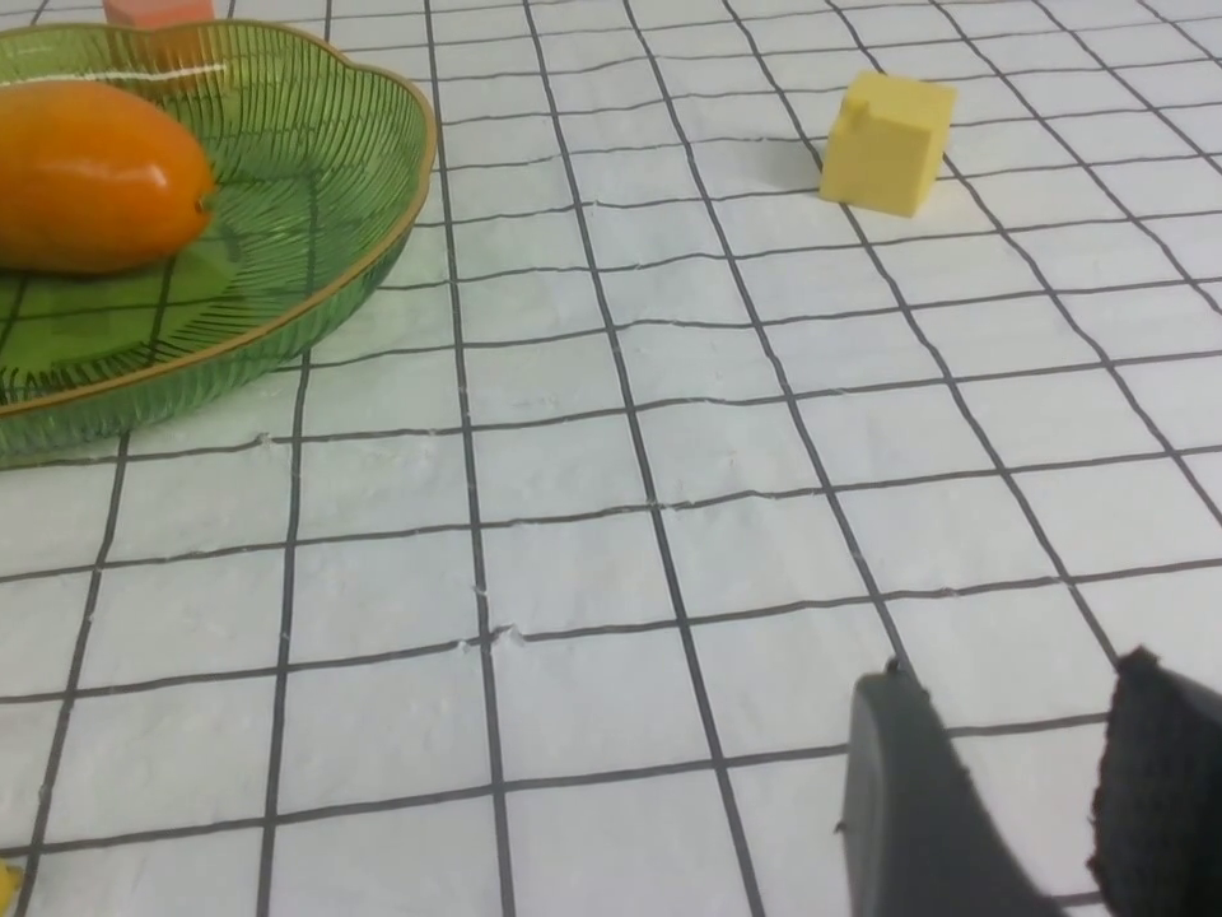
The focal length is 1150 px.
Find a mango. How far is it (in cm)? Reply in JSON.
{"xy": [47, 173], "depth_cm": 35.5}
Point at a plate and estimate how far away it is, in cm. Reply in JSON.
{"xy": [69, 361], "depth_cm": 35.8}
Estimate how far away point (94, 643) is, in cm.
27.6
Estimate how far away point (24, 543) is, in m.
0.30
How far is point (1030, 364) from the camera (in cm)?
34.4
